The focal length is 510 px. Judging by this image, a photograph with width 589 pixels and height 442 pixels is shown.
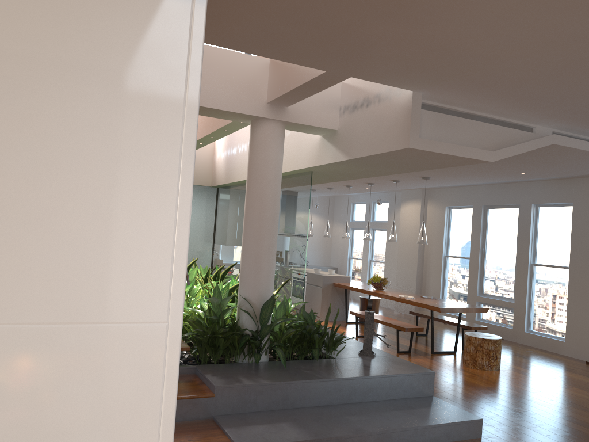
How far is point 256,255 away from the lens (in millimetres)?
4628

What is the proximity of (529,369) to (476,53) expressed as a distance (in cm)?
503

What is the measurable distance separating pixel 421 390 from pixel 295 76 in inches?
117

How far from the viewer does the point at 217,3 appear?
2653mm

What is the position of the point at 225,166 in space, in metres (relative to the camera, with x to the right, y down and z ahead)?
(-1.10, -0.87, 8.14)

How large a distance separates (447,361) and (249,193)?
12.7 ft

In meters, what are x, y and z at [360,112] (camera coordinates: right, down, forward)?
(0.60, -0.98, 4.61)

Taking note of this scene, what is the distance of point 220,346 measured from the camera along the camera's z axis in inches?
173

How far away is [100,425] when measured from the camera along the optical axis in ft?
3.37

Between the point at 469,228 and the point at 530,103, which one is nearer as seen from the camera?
the point at 530,103

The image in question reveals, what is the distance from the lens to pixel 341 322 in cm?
941

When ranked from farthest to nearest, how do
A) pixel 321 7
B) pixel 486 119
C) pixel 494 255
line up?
pixel 494 255, pixel 486 119, pixel 321 7

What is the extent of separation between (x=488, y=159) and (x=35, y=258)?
13.0 ft

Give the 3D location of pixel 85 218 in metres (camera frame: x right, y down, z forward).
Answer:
(-0.42, 0.00, 1.02)

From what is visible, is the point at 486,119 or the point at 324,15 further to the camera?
the point at 486,119

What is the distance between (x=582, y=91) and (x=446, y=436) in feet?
9.10

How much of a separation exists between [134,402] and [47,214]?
420 mm

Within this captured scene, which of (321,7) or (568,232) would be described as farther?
(568,232)

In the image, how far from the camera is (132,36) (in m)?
1.05

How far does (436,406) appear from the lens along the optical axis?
4.40 meters

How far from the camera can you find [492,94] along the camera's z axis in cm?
387

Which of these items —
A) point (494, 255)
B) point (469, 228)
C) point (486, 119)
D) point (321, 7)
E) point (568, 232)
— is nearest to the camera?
point (321, 7)

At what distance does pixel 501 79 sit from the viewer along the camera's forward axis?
11.5 feet
